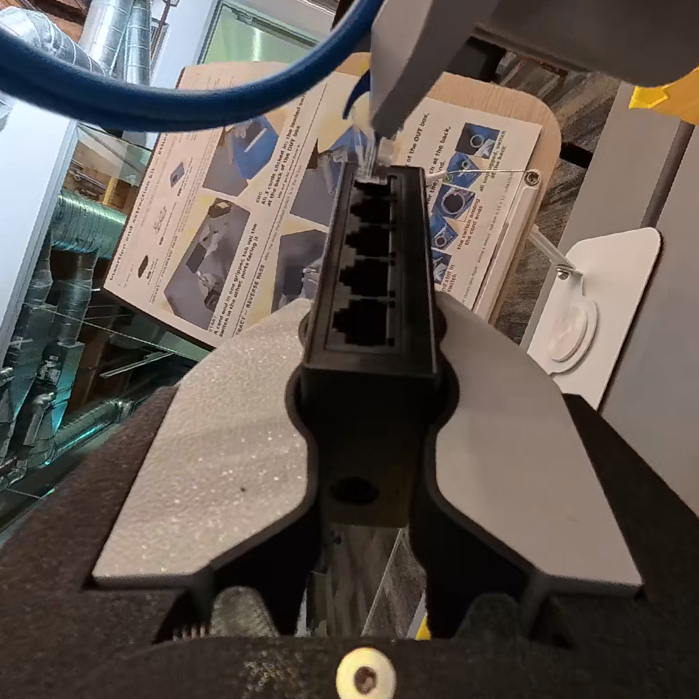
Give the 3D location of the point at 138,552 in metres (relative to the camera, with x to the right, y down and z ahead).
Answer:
(-0.027, 0.026, 0.067)

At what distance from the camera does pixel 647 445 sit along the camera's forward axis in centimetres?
36.6

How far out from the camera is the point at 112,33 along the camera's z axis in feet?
10.015

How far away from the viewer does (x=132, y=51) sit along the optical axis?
325.3 centimetres

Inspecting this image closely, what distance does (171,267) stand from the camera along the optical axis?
52.4cm

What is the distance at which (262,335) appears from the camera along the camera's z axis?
0.109 metres

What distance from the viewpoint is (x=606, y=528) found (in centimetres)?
6.8

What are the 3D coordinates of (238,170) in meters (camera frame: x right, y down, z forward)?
(-0.108, -0.180, 0.493)

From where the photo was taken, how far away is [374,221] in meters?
0.124

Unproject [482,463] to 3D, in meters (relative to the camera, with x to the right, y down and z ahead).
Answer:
(0.022, 0.018, 0.078)

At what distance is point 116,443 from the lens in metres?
0.083

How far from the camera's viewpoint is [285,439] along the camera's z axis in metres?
0.083
